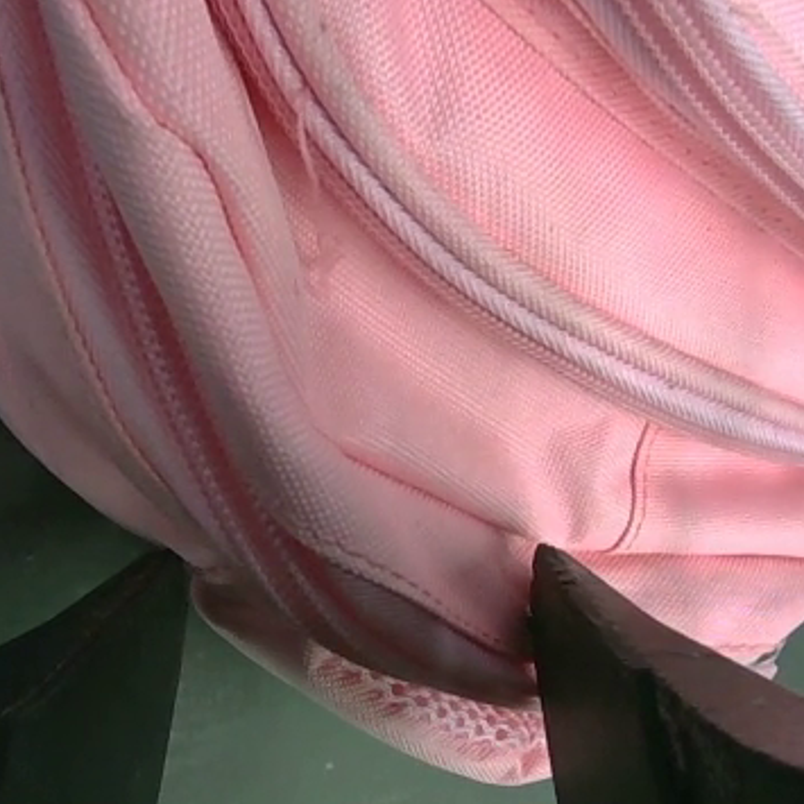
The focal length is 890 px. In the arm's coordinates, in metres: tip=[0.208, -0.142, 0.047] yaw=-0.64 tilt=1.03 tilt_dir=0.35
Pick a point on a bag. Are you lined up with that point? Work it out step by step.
Bag: at (390, 252)
Going straight down, the gripper lands at: (354, 572)
Error right in the picture ≈ -0.018 m (measured in the arm's xy plane; from this camera angle, the point appears right of the landing spot)
Error up in the picture ≈ 0.048 m
Picture right, in the arm's axes = (cos(yaw), sin(yaw)) = (cos(-0.64), sin(-0.64)) = (0.802, -0.597)
Picture up, in the arm's axes = (-sin(yaw), cos(yaw)) = (0.597, 0.802)
Move = error right · picture right + error up · picture up = -0.018 · (0.802, -0.597) + 0.048 · (0.597, 0.802) = (0.014, 0.049) m
Target = tip + move = (0.208, -0.142) + (0.014, 0.049) = (0.222, -0.093) m
Distance to move = √(0.014² + 0.049²) = 0.051 m
Lined up (within 0.02 m)? 0.051 ≥ 0.02, so no
